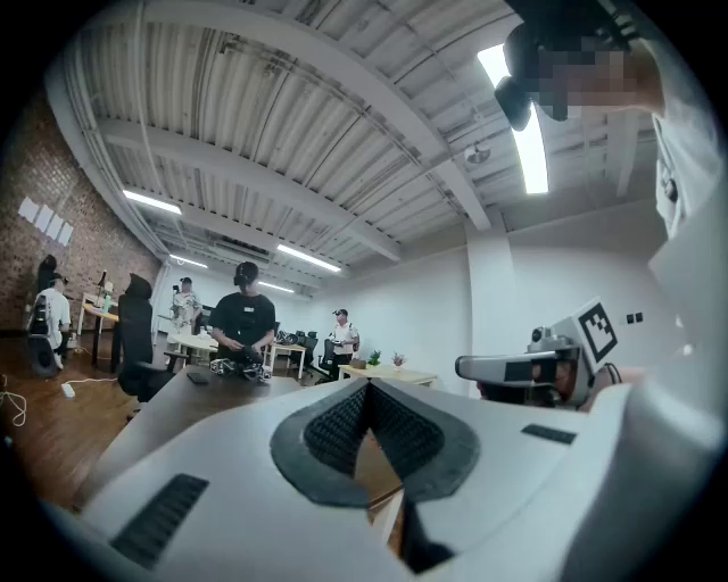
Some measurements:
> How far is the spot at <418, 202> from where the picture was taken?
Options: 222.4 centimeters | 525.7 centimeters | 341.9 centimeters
222.4 centimeters
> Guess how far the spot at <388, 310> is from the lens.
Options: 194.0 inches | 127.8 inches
127.8 inches
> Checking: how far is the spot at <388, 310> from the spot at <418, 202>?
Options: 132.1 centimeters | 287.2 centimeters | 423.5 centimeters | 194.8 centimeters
194.8 centimeters
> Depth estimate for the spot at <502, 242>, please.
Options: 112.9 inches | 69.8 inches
69.8 inches
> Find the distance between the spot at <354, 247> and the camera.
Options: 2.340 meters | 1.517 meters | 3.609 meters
3.609 meters
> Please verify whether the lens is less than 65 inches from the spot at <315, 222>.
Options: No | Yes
No
